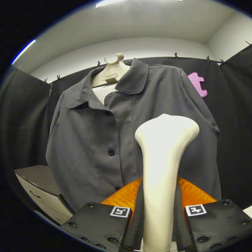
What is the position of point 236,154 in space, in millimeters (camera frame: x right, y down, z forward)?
(959, 288, 630)

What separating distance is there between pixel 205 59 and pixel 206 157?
1345mm

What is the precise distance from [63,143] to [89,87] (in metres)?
0.18

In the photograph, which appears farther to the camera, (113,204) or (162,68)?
(162,68)

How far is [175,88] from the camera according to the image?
0.25m

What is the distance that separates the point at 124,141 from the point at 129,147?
0.02 meters

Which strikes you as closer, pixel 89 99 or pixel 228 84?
pixel 89 99

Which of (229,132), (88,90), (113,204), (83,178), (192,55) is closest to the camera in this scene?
(113,204)

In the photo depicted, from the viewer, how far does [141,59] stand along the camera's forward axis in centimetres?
100.1

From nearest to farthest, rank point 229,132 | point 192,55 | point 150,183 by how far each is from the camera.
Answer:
point 150,183 → point 229,132 → point 192,55

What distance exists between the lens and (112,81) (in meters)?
0.29

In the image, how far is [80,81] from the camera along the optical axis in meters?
0.33

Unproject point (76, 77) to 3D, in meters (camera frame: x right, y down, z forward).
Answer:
(-0.626, -0.630, 1.150)

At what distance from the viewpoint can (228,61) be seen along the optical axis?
25.92 inches

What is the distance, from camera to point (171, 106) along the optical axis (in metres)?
0.24

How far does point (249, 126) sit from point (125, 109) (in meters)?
1.06

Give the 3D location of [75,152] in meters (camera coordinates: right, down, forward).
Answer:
(-0.127, 0.070, 0.254)

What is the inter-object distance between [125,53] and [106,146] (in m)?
1.46

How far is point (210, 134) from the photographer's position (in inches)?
7.80

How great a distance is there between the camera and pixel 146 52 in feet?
3.75

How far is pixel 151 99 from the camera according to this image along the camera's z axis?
0.821 ft

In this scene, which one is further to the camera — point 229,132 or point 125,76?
point 229,132

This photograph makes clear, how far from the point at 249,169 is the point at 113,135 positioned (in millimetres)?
1155
